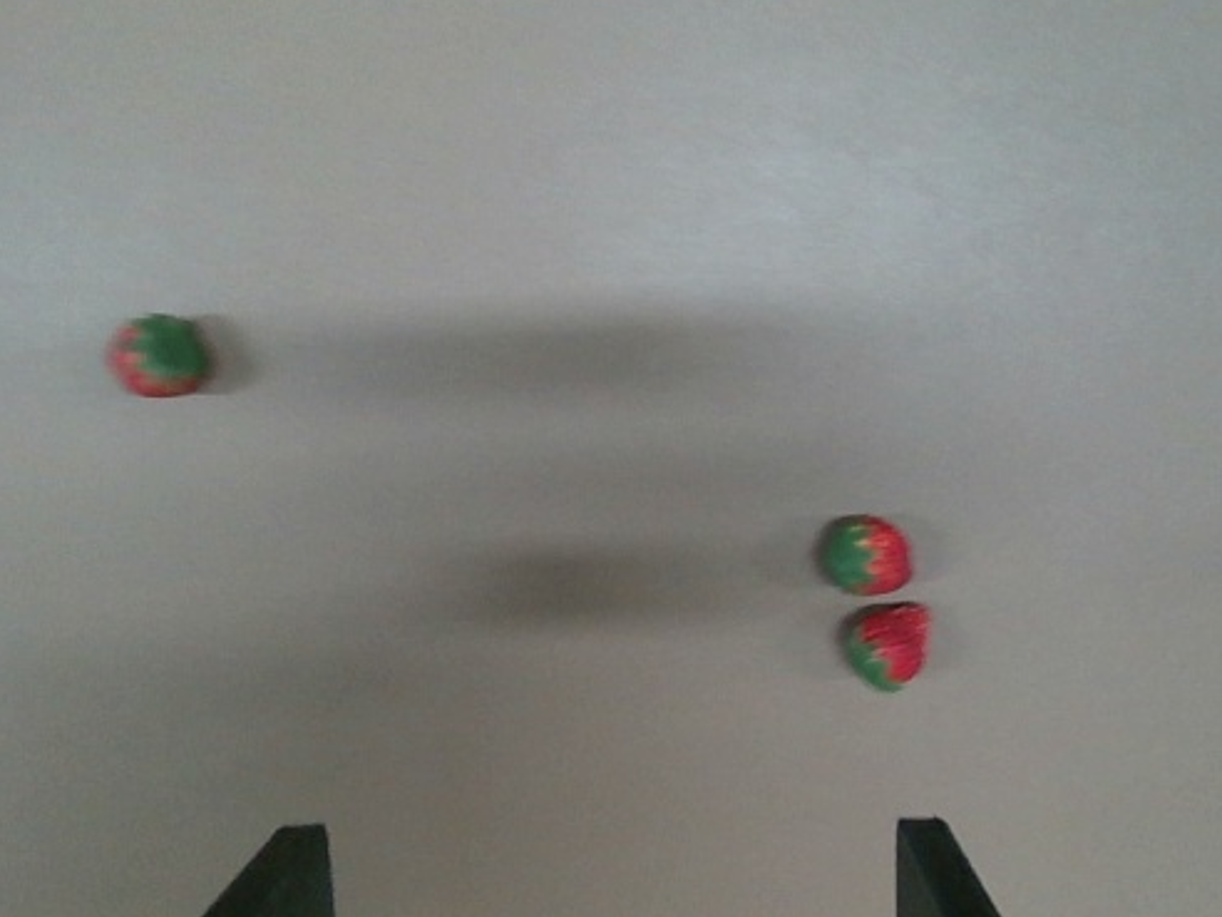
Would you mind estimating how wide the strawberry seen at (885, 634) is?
1.2 in

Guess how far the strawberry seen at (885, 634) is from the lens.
It's 15.2 in away.

